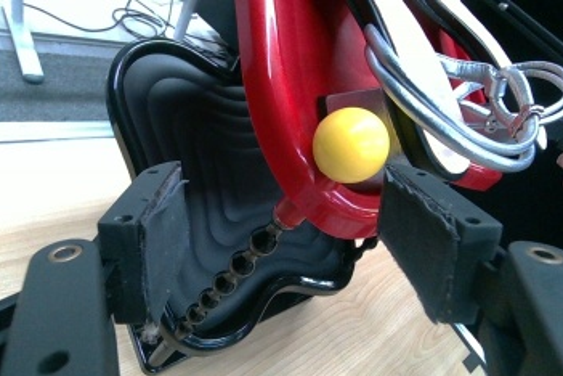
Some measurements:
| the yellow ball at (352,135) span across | 3.0 centimetres |
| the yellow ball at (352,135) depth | 13.8 centimetres |
